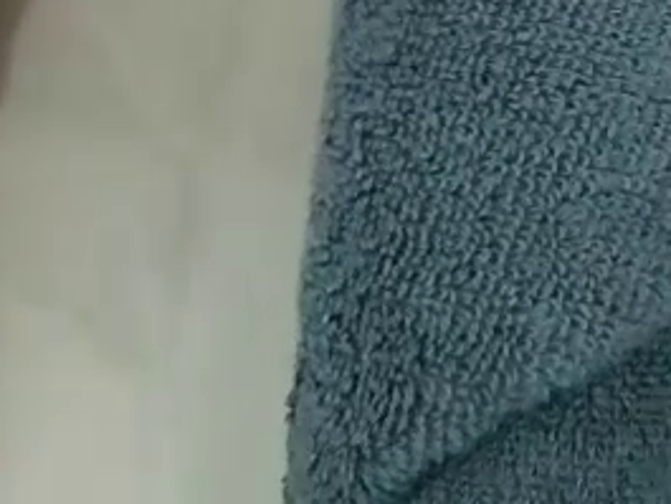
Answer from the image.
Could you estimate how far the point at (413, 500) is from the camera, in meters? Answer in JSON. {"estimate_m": 0.111}
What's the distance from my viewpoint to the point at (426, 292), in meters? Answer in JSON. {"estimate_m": 0.112}
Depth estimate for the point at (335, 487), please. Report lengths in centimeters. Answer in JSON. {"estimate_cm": 11.6}
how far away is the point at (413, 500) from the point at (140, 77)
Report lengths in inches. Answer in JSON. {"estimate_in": 4.7}
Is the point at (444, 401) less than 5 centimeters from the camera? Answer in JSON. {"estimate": false}
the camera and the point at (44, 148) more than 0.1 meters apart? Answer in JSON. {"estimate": true}
